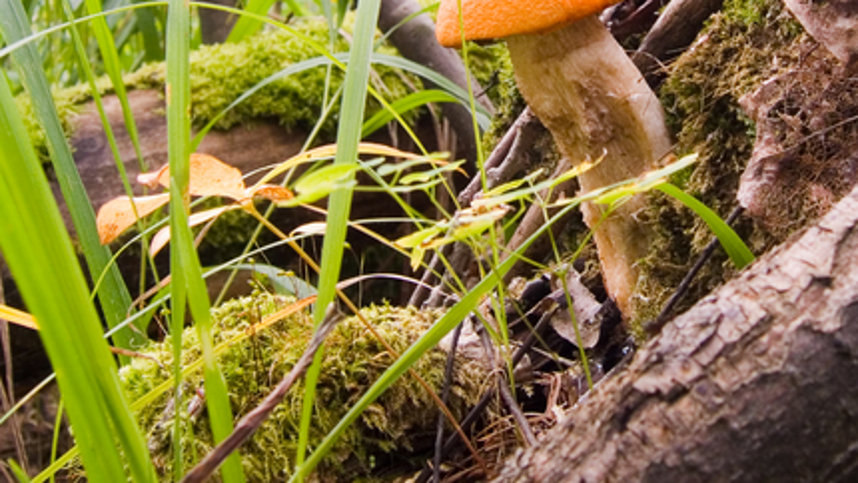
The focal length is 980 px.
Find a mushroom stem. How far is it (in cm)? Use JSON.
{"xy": [595, 132], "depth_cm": 37.9}
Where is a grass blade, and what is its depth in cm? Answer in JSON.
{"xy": [364, 44], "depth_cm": 27.2}
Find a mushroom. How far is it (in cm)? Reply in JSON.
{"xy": [569, 60], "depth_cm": 37.5}
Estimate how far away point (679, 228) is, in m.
0.371
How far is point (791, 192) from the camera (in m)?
0.324
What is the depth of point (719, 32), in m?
0.373
